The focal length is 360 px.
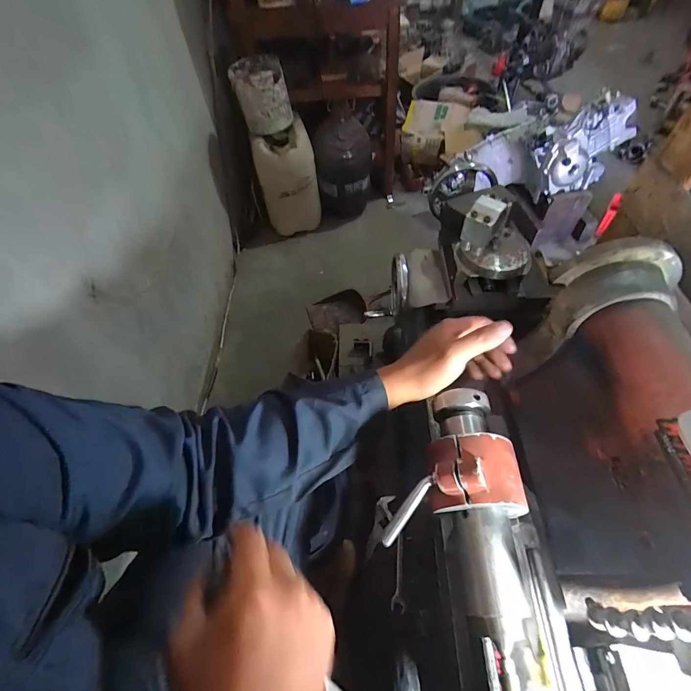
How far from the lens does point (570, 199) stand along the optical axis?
4.877 ft

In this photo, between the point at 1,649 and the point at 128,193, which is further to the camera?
the point at 128,193

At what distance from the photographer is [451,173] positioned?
0.72 metres

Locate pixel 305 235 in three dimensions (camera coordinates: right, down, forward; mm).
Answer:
(-196, -544, 1776)

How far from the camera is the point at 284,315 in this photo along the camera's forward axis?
1.62 m

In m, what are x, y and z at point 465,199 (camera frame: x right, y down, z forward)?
(0.217, -0.263, 0.652)

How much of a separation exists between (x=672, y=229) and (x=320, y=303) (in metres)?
1.07

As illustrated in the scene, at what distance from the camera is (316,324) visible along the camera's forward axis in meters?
1.48

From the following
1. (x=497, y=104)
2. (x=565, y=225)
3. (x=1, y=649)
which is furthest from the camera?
(x=497, y=104)

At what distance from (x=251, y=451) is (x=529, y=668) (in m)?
0.29

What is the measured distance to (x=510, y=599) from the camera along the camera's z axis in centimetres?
27.9

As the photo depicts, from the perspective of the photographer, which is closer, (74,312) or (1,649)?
(1,649)

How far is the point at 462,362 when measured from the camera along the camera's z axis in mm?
355

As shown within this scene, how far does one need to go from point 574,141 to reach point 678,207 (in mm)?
901

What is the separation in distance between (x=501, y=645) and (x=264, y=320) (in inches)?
58.18

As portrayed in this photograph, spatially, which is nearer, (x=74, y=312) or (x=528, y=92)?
(x=74, y=312)

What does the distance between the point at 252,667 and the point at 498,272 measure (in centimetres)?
54.6

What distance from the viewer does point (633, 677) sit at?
1.074 ft

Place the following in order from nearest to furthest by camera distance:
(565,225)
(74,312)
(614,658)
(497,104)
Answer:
(614,658), (74,312), (565,225), (497,104)

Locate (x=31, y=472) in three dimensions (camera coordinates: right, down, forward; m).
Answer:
(-0.188, 0.076, 0.216)

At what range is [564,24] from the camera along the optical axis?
1.76 meters

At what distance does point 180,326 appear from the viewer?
1.14m

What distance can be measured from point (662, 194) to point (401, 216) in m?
1.24
